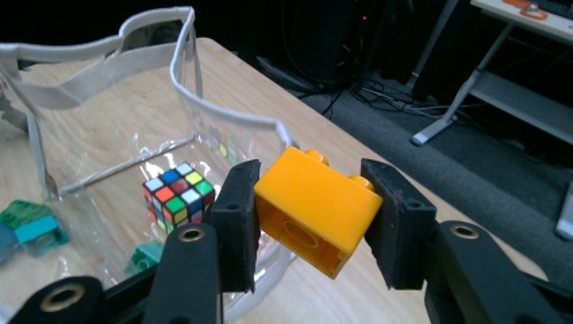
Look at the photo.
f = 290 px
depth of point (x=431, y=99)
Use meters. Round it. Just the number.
2.05
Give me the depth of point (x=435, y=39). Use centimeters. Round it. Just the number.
193
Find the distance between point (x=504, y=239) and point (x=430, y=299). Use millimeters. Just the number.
1555
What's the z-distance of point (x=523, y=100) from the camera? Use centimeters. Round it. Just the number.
156
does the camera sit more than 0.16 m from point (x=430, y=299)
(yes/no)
No
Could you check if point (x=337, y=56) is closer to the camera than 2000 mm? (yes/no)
Yes
